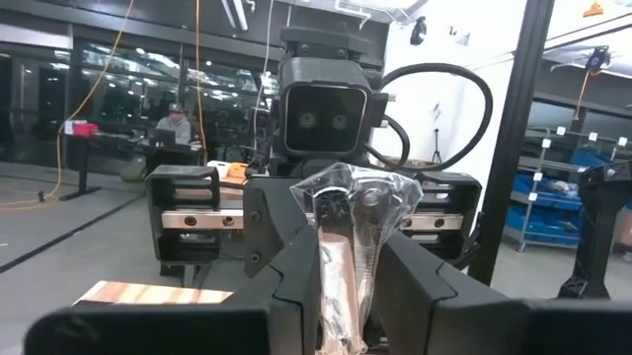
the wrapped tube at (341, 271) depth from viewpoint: 92 millimetres
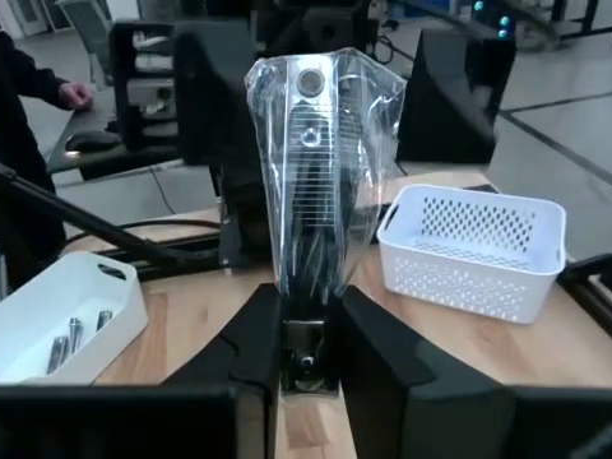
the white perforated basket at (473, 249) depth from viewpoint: 600 millimetres
